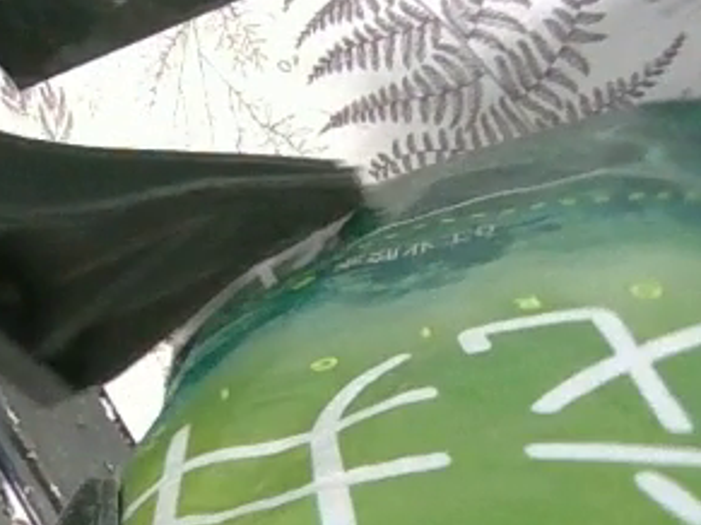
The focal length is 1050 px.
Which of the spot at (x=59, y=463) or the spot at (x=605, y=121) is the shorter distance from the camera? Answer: The spot at (x=605, y=121).
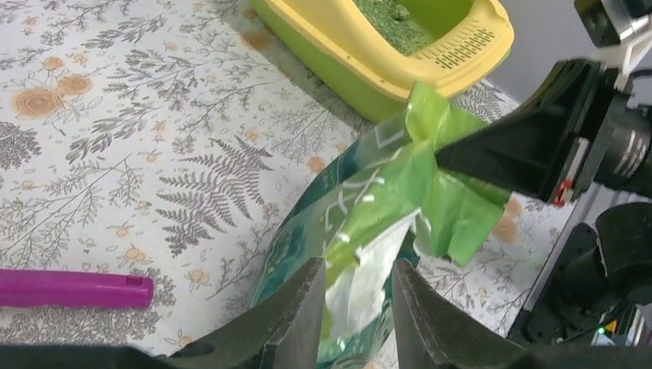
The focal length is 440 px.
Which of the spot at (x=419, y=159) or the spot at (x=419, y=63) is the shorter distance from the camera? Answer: The spot at (x=419, y=159).
